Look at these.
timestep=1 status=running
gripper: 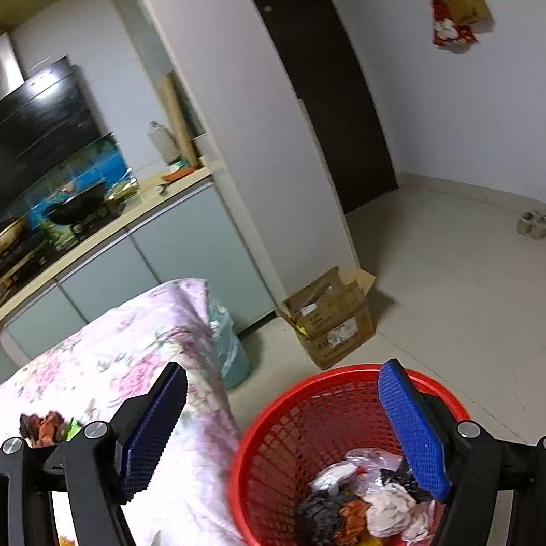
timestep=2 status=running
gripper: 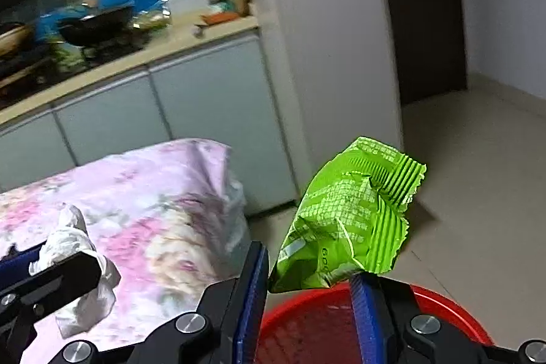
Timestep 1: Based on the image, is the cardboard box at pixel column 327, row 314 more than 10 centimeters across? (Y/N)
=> Y
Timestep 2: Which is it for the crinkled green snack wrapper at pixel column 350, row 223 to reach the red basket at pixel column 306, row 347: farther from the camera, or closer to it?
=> farther
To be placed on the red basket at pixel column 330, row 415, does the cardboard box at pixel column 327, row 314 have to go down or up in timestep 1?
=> down
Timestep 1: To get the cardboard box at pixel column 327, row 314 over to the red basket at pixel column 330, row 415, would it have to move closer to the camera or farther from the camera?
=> closer
